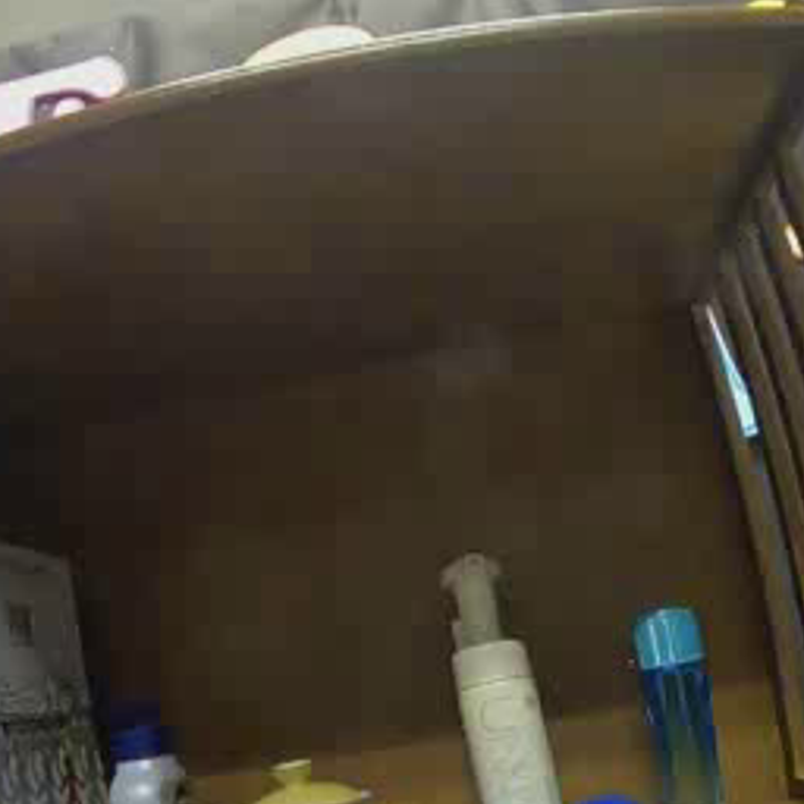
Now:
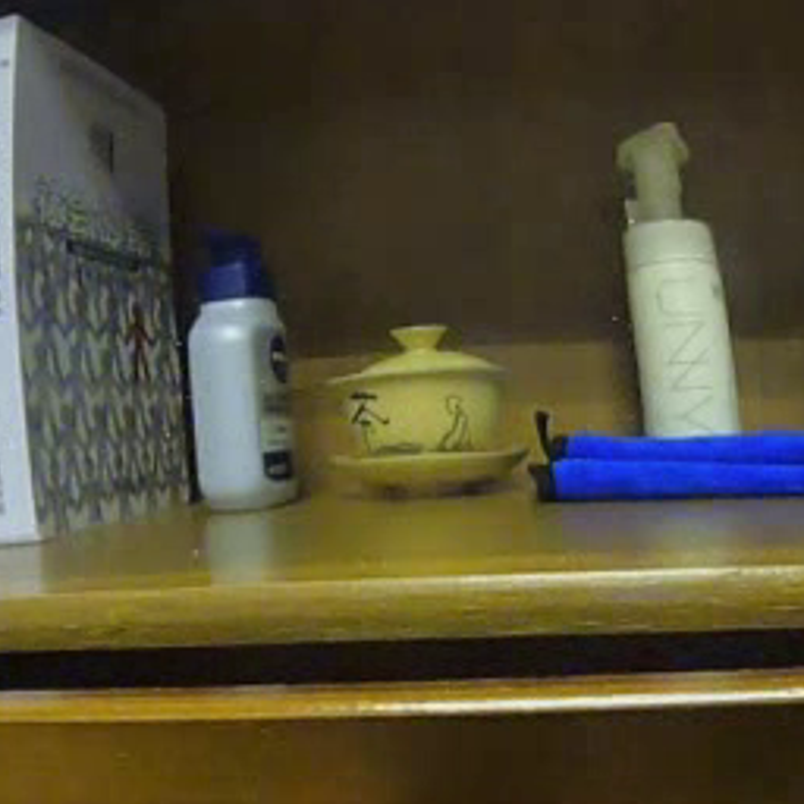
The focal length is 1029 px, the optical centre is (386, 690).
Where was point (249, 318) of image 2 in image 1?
[156, 775]
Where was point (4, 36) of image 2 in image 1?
out of view
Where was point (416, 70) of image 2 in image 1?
[269, 498]
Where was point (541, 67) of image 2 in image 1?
[374, 484]
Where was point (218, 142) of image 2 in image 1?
[115, 578]
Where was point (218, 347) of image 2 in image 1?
[134, 802]
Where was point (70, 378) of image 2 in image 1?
out of view
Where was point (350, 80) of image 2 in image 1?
[216, 511]
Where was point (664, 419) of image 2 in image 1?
out of view
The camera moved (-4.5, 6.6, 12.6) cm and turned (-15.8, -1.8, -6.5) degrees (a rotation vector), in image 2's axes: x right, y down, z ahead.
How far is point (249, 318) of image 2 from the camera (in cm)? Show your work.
In image 1: (156, 775)
Lens distortion: too large to triangulate
Estimated depth ≈ 40.2 cm
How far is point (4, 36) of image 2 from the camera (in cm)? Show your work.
In image 1: out of view, so can't triangulate
Estimated depth ≈ 30.2 cm
